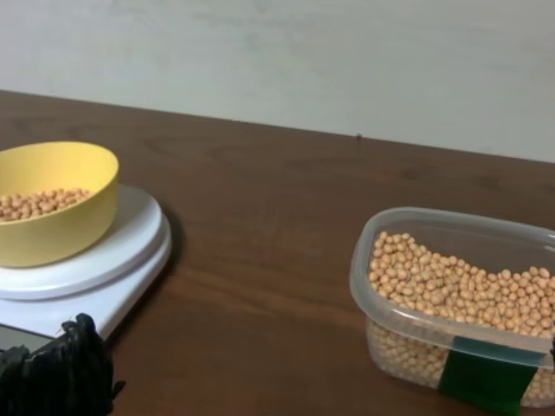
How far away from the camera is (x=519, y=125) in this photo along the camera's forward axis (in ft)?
1.777

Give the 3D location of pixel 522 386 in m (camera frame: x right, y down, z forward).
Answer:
(0.137, 0.100, 0.243)

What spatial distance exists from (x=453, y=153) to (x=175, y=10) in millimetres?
413

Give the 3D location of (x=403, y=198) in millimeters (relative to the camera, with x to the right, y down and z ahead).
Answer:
(137, -10, 479)

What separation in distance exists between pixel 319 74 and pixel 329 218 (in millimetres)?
230

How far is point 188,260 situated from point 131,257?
0.205 ft

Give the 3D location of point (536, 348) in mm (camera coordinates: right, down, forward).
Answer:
(132, 72, 221)

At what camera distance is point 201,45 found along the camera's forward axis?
610 mm

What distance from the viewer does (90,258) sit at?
1.096 feet

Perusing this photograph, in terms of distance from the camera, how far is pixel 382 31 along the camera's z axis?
0.532m

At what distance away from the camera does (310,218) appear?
0.447 meters

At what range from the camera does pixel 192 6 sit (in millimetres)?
587

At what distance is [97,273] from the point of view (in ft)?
1.063

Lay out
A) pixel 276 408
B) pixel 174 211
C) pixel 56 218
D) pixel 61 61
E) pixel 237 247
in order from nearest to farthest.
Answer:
pixel 276 408 < pixel 56 218 < pixel 237 247 < pixel 174 211 < pixel 61 61

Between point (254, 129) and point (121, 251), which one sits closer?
point (121, 251)

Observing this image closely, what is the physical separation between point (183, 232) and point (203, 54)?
29.9 cm

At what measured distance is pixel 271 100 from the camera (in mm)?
622

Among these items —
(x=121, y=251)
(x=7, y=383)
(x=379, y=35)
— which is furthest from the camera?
(x=379, y=35)

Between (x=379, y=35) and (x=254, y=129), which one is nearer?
(x=379, y=35)

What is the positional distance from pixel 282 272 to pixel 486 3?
1.261 feet

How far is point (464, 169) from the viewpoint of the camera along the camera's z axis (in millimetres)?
537

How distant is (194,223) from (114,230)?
0.093 meters

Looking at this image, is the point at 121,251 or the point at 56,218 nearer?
the point at 56,218
